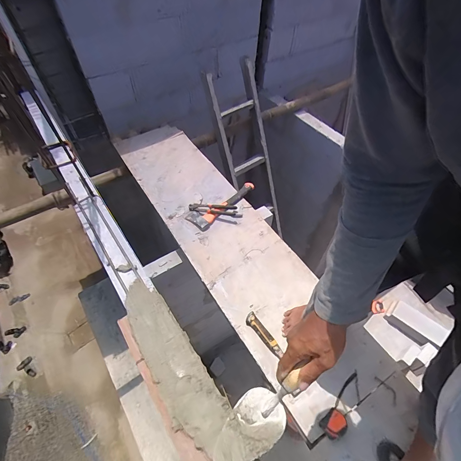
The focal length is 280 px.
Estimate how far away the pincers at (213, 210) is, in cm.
126.5
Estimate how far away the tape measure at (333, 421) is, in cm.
80.0
